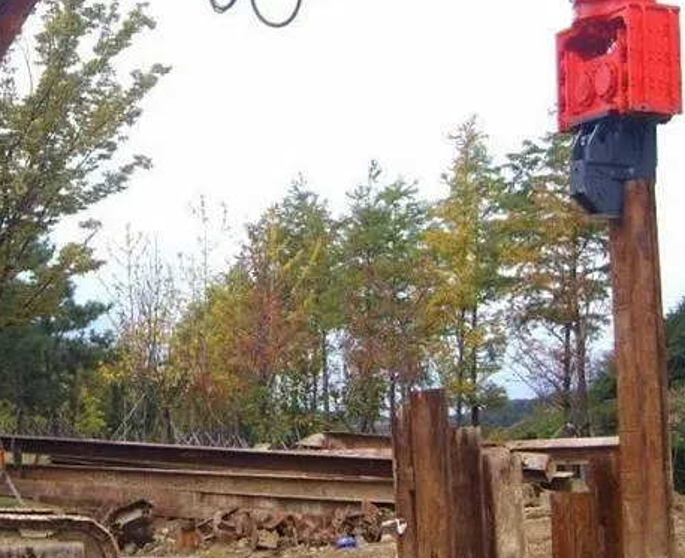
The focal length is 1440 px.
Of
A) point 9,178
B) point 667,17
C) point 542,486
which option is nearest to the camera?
point 667,17

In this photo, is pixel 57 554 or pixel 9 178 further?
pixel 9 178

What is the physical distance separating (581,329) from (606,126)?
73.8 ft

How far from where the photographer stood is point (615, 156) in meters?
6.84

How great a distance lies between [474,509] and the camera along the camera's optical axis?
8.74 m

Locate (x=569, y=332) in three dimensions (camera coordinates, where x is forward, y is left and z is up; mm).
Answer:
(29507, -4562, -1078)

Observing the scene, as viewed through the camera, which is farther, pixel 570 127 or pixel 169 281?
pixel 169 281

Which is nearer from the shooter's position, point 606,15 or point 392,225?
point 606,15

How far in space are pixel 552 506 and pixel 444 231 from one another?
23211mm

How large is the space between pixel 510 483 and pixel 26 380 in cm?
2282

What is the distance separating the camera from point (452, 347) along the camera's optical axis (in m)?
30.3

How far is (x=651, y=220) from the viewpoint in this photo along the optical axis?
6.96 metres

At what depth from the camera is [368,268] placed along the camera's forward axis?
31336 mm

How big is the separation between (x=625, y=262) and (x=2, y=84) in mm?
13937

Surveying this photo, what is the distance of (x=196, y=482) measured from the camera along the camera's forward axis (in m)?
13.9

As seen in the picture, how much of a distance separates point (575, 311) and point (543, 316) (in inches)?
28.6

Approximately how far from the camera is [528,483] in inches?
507

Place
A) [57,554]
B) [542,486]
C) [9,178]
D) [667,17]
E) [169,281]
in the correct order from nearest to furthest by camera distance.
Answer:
[667,17] < [57,554] < [542,486] < [9,178] < [169,281]

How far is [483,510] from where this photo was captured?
8.55 m

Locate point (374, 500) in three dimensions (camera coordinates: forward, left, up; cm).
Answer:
(1313, -29, -199)

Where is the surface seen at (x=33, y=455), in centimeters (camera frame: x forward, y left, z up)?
(1552, 334, -191)

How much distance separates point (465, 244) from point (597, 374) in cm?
809

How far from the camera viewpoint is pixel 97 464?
15132 millimetres
